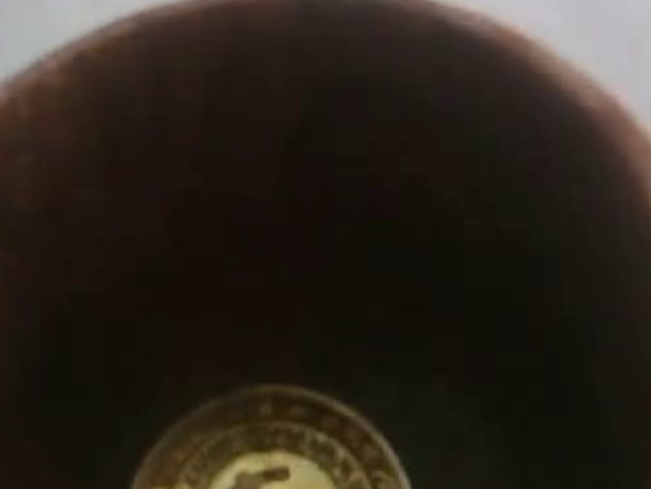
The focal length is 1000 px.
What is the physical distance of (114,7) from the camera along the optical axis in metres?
0.517

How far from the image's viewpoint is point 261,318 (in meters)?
0.137

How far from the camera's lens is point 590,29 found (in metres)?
0.502

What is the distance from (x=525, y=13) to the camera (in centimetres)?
50.2

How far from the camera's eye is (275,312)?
0.137 metres

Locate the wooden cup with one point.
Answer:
(263, 166)

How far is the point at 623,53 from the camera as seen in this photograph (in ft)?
1.653
